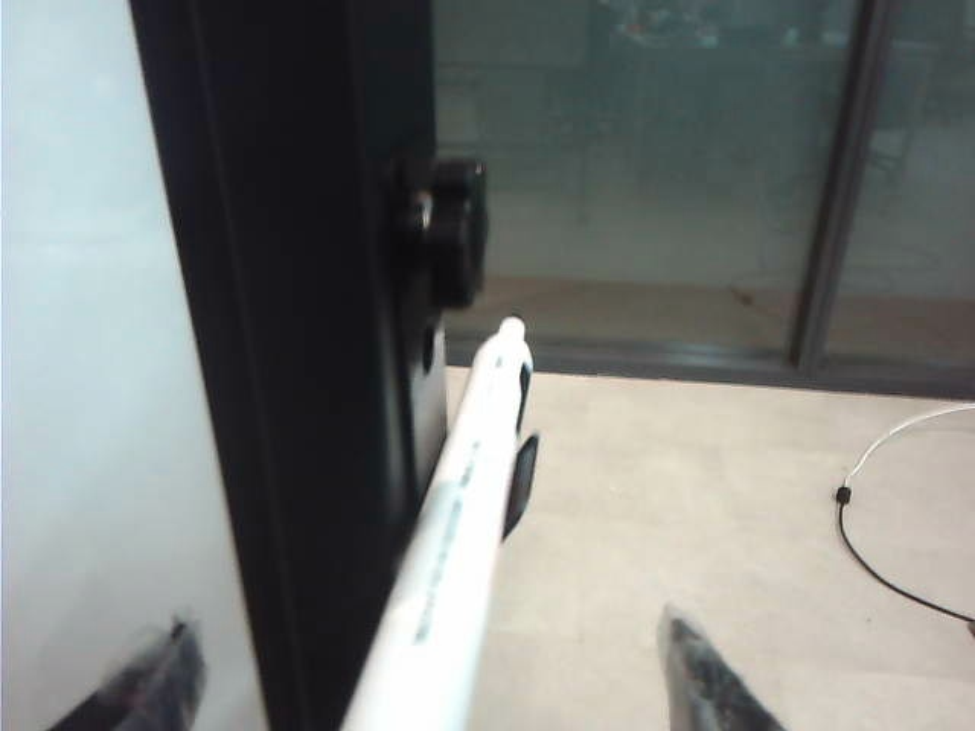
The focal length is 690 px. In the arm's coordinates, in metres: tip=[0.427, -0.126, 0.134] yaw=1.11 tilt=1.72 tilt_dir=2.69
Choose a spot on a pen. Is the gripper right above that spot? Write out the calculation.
Pen: pixel (459, 520)
Spot straight below the gripper: (431, 632)
Offset right in the picture ~ 0.003 m
Offset up in the picture ~ 0.021 m
Picture right, in the arm's axes = (cos(yaw), sin(yaw)) = (cos(1.11), sin(1.11)) = (0.445, 0.896)
Picture up, in the arm's axes = (-sin(yaw), cos(yaw)) = (-0.896, 0.445)
Move = offset right * picture right + offset up * picture up = 0.003 * (0.445, 0.896) + 0.021 * (-0.896, 0.445) = (-0.017, 0.012) m
Target = tip + move = (0.427, -0.126) + (-0.017, 0.012) = (0.410, -0.114) m
Distance to move = sqrt((-0.017)**2 + 0.012**2) = 0.021 m
Lined up (within 0.02 m)? 0.021 >= 0.02, so no
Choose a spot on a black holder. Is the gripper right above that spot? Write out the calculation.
Black holder: pixel (518, 477)
Spot straight below the gripper: (431, 632)
Offset right in the picture ~ 0.013 m
Offset up in the picture ~ 0.040 m
Picture right, in the arm's axes = (cos(yaw), sin(yaw)) = (cos(1.11), sin(1.11)) = (0.445, 0.896)
Picture up, in the arm's axes = (-sin(yaw), cos(yaw)) = (-0.896, 0.445)
Move = offset right * picture right + offset up * picture up = 0.013 * (0.445, 0.896) + 0.040 * (-0.896, 0.445) = (-0.030, 0.029) m
Target = tip + move = (0.427, -0.126) + (-0.030, 0.029) = (0.397, -0.097) m
Distance to move = sqrt((-0.030)**2 + 0.029**2) = 0.042 m
Lined up (within 0.02 m)? 0.042 >= 0.02, so no
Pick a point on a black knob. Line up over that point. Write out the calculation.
Black knob: pixel (453, 229)
Spot straight below the gripper: (431, 632)
Offset right in the picture ~ 0.001 m
Offset up in the picture ~ 0.025 m
Picture right, in the arm's axes = (cos(yaw), sin(yaw)) = (cos(1.11), sin(1.11)) = (0.445, 0.896)
Picture up, in the arm's axes = (-sin(yaw), cos(yaw)) = (-0.896, 0.445)
Move = offset right * picture right + offset up * picture up = 0.001 * (0.445, 0.896) + 0.025 * (-0.896, 0.445) = (-0.022, 0.012) m
Target = tip + move = (0.427, -0.126) + (-0.022, 0.012) = (0.405, -0.114) m
Distance to move = sqrt((-0.022)**2 + 0.012**2) = 0.025 m
Lined up before moving (within 0.02 m)? 0.025 >= 0.02, so no
